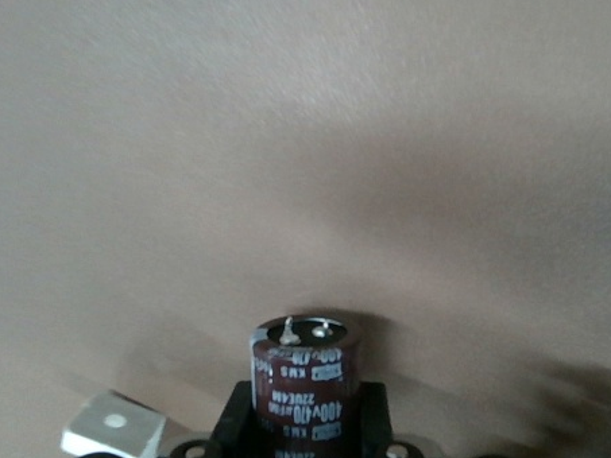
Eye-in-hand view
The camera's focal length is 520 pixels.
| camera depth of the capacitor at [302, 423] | 13.4cm |
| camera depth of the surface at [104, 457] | 11.5cm |
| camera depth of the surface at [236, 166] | 16.2cm |
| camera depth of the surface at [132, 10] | 16.0cm |
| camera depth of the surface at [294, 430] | 13.5cm |
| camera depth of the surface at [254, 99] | 15.6cm |
